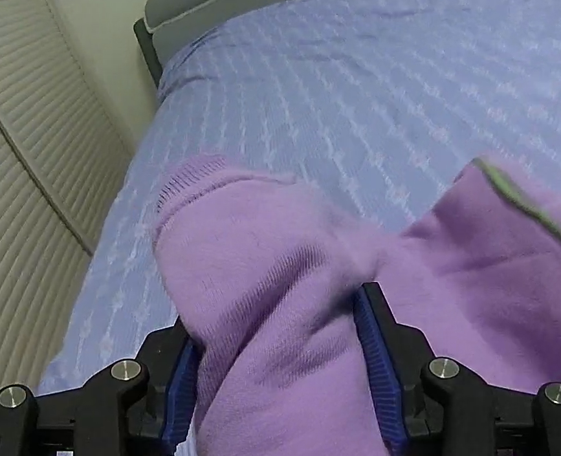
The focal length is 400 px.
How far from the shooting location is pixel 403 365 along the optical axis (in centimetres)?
8.3

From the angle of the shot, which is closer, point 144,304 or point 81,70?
point 144,304

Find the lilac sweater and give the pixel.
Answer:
(288, 337)

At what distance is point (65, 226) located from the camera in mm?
1170

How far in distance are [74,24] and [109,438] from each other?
2.009 metres

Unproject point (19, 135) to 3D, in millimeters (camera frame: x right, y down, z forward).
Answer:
(-830, -275, 1044)

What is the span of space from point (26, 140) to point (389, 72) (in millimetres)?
1098

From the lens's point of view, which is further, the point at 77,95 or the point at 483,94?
the point at 77,95

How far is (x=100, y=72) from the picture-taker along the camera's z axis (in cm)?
168.9

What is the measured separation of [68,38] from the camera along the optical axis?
151.1cm

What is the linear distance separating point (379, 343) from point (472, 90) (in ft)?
1.885

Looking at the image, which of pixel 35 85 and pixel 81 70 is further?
pixel 81 70

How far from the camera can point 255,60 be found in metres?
1.039

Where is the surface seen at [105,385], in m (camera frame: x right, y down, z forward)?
(-0.037, 0.035, 0.076)

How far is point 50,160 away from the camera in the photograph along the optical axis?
1.176 meters

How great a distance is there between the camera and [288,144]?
0.602 metres

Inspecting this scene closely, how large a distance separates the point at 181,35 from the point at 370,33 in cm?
84.6

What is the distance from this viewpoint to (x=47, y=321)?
947 millimetres
